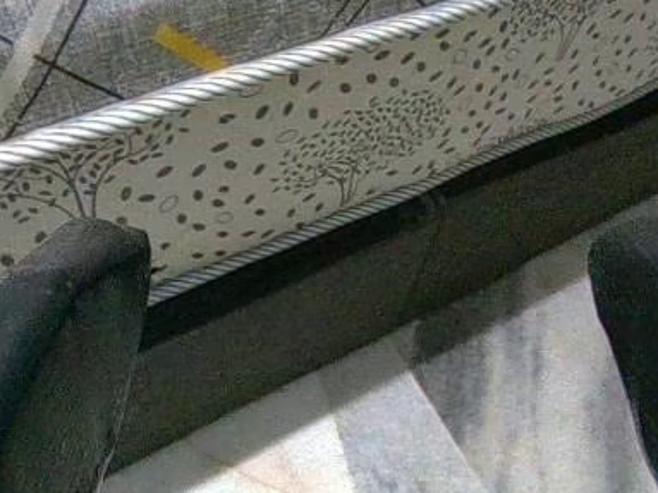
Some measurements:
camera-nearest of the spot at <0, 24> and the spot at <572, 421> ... The spot at <0, 24>.
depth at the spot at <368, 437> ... 23 inches.
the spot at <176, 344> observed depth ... 16 inches.
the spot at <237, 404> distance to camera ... 22 inches.
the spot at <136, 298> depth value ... 4 inches.
